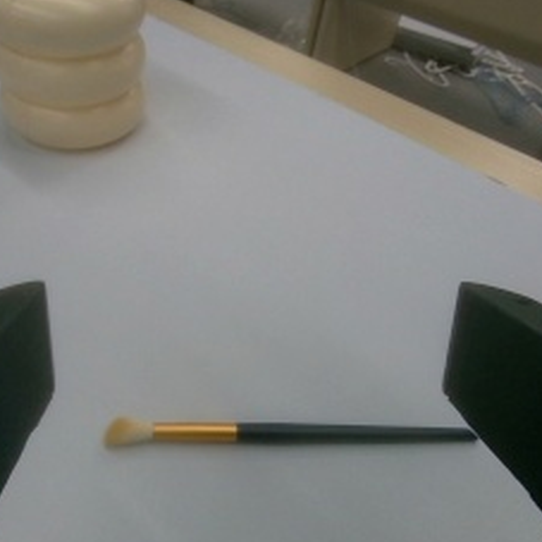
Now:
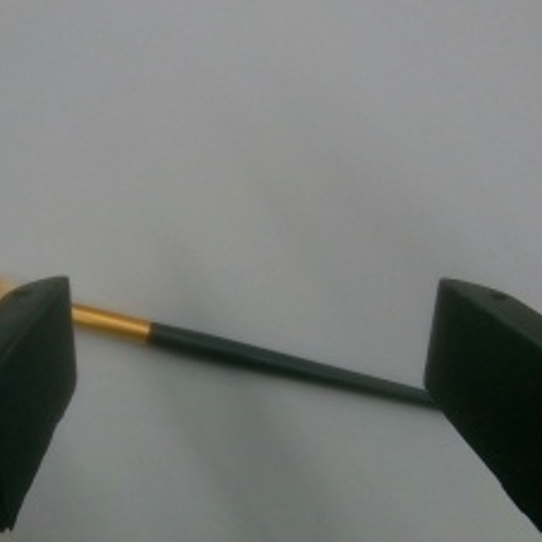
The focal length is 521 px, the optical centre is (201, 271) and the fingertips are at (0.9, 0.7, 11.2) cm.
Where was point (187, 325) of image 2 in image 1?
[263, 420]
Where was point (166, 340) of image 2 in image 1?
[250, 434]
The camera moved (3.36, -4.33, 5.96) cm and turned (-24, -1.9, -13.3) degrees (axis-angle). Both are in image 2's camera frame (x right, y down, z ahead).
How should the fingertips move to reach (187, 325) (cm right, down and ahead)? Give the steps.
Same point in image 1: (263, 420)
Lens distortion: small
Without the rotation = (263, 420) rotated by (24, 1.9, 13.3) degrees = (268, 211)
Parallax in y = 211 - 325 = -114 px
Pixels from centre = 211 - 271 = -60 px
Depth = (focal length · move down - pixels from centre · move ahead) / parallax = (521 · (-4.33) - (-60) · 5.96) / (-114) = (-2255.93 - (-357.6)) / (-114) = -1898.33 / (-114) = 16.7 cm
Right of the camera = (x - centre x) · depth / focal length = (187 - 201) · 16.7 / 521 = -0.4 cm
Down from the camera = (y - centre y) · depth / focal length = (325 - 271) · 16.7 / 521 = 1.7 cm
From the fingertips = (right, down, depth) - fingertips = (-0.4, 1.7, 16.7) - (0.9, 0.7, 11.2) = (-1.3, 1.0, 5.5) cm
Is that point where the fingertips would close? no
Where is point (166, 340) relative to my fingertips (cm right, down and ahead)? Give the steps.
Same point in image 1: (250, 434)
Lens distortion: small
Without the rotation = (250, 434) rotated by (24, 1.9, 13.3) degrees = (253, 221)
Parallax in y = 221 - 340 = -119 px
Pixels from centre = 221 - 271 = -50 px
Depth = (focal length · move down - pixels from centre · move ahead) / parallax = (521 · (-4.33) - (-50) · 5.96) / (-119) = (-2255.93 - (-298)) / (-119) = -1957.93 / (-119) = 16.5 cm
Right of the camera = (x - centre x) · depth / focal length = (166 - 201) · 16.5 / 521 = -1.1 cm
Down from the camera = (y - centre y) · depth / focal length = (340 - 271) · 16.5 / 521 = 2.2 cm
From the fingertips = (right, down, depth) - fingertips = (-1.1, 2.2, 16.5) - (0.9, 0.7, 11.2) = (-2.0, 1.5, 5.3) cm
Is that point where the fingertips would close? no
